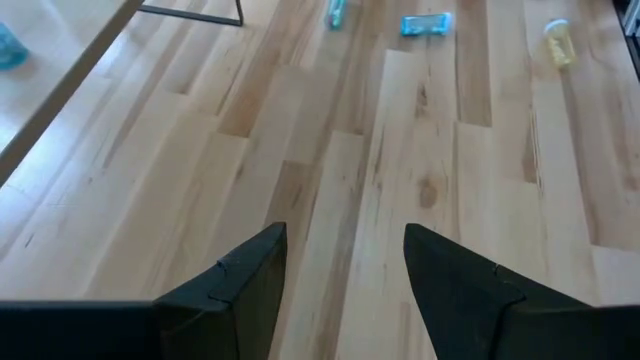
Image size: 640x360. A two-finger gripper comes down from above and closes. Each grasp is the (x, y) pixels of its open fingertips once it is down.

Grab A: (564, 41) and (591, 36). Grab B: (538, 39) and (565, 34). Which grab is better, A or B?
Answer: B

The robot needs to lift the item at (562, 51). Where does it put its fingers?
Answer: [[531, 37], [575, 39]]

